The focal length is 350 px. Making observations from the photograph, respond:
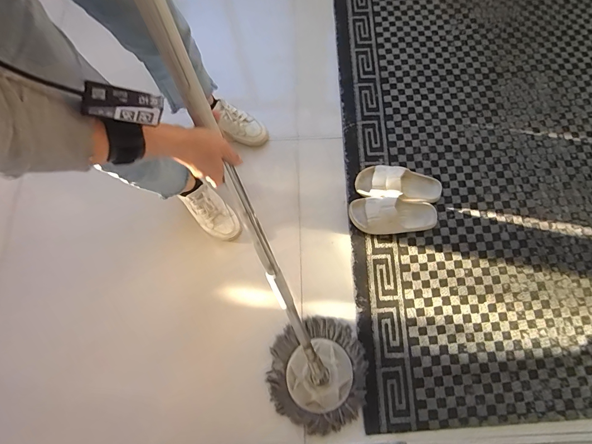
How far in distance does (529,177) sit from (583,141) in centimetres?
22.7

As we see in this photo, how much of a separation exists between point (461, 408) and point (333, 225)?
54.5cm

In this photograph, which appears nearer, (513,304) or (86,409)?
(513,304)

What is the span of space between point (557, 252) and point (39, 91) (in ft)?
3.733

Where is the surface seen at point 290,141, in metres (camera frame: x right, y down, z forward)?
(-0.015, -0.244, 1.040)

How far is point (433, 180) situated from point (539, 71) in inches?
21.96

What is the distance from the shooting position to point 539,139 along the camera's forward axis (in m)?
0.987

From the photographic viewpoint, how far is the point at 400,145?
3.325 feet

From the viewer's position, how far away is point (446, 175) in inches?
38.58

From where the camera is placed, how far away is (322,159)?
3.365 ft

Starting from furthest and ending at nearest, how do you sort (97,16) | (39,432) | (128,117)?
(39,432) > (97,16) > (128,117)

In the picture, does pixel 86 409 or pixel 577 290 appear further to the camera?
pixel 86 409

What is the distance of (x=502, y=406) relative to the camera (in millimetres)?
827

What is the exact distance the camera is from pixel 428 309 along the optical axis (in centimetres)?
89.9

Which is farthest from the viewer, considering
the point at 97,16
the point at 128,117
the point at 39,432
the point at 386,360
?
the point at 39,432

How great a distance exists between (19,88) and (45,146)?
5.5cm

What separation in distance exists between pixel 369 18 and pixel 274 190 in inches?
27.62

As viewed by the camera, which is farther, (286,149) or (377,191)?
(286,149)

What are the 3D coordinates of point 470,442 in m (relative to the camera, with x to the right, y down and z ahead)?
(0.406, 0.507, 0.806)

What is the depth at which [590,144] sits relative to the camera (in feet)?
3.213

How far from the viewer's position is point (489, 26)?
3.558ft

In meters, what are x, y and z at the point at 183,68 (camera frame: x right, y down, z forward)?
(-0.141, -0.196, 0.441)

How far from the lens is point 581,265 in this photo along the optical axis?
889mm
